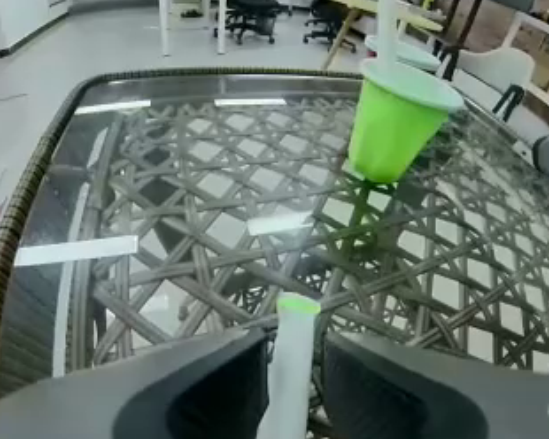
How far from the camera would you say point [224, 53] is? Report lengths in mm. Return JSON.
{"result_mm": 2182}
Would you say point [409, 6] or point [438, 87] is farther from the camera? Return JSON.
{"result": "point [409, 6]"}
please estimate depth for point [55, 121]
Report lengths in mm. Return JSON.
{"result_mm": 199}
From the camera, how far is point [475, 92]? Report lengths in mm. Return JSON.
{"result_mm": 2080}
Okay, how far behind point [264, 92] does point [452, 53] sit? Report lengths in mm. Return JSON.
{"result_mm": 889}
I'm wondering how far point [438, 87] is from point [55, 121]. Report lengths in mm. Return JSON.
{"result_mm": 326}
